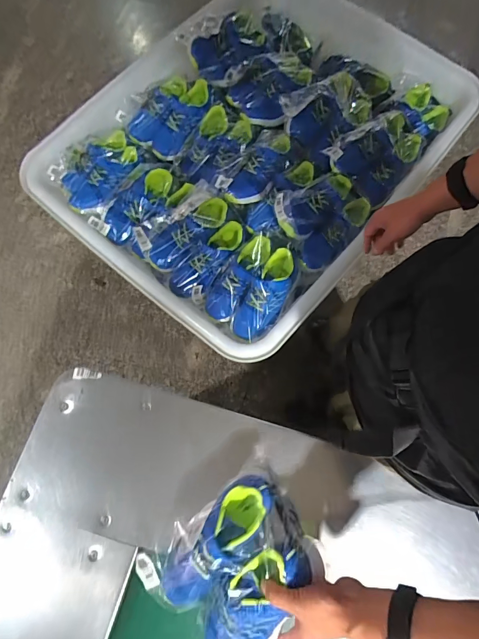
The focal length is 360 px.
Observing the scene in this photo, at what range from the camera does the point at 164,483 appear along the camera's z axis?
0.610 metres

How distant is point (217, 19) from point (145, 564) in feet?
3.977

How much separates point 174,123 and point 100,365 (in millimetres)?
892

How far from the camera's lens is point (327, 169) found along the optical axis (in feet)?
2.828

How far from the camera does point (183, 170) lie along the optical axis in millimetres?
930

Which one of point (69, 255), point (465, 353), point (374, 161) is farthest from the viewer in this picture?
point (69, 255)

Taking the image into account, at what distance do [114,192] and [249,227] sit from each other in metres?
0.322

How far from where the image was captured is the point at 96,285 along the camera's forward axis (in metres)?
1.470

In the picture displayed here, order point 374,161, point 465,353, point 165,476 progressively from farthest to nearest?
point 374,161 → point 165,476 → point 465,353

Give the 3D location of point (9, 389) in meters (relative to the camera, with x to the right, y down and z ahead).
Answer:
(-0.835, 0.257, 1.387)

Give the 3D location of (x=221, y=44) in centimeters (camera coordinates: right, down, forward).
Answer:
(-4.1, -70.2, 95.7)

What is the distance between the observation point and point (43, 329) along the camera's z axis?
144.2 centimetres

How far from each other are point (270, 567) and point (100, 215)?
75.9 cm

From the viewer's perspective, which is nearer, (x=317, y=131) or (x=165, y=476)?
(x=165, y=476)

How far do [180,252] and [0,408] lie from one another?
1.049 metres

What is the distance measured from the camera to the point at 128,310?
1.473 metres

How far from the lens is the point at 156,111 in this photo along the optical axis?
915 millimetres

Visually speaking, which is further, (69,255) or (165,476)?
(69,255)

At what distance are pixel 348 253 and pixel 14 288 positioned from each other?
1329mm

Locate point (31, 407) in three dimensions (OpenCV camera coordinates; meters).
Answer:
(-0.760, 0.326, 1.385)

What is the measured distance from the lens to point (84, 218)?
84.8 cm

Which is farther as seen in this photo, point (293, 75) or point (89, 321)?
point (89, 321)

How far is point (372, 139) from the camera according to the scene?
85.3 centimetres
